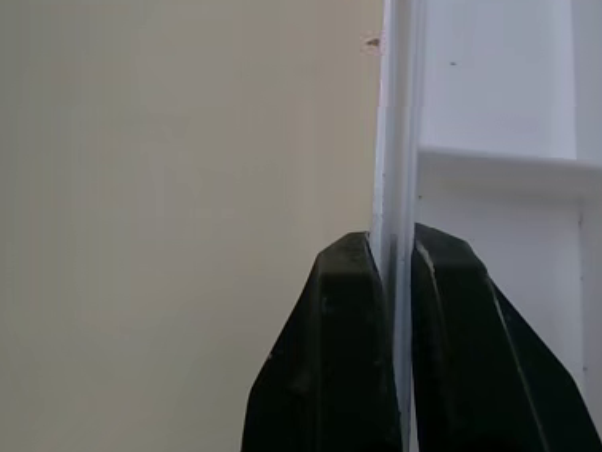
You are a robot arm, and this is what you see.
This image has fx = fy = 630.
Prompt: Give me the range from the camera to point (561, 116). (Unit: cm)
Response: 12.7

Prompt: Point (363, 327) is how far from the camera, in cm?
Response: 6.9

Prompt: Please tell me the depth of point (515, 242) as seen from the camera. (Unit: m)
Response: 0.120

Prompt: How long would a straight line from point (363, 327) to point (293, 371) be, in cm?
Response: 0.9

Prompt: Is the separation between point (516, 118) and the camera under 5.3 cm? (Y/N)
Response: N

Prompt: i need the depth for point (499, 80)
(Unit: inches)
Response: 5.0

